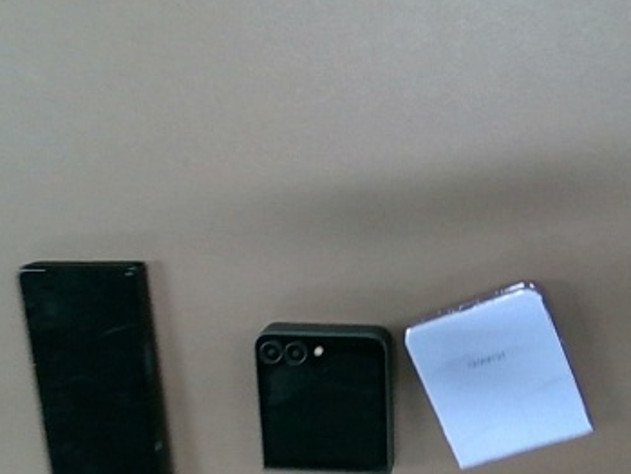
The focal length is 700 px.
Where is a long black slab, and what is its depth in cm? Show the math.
Location: (96, 386)
Opposite edges: (38, 400), (162, 383)
Apparent size = √((162 − 38)² + (400 − 383)²) = 125 px
Physical size ≈ 7.3 cm
Depth = focal length × physical size ÷ apparent size = 700 × 7.3 ÷ 125 = 40.9 cm
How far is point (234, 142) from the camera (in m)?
0.36
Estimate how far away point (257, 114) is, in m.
0.35
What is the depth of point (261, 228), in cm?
36.8
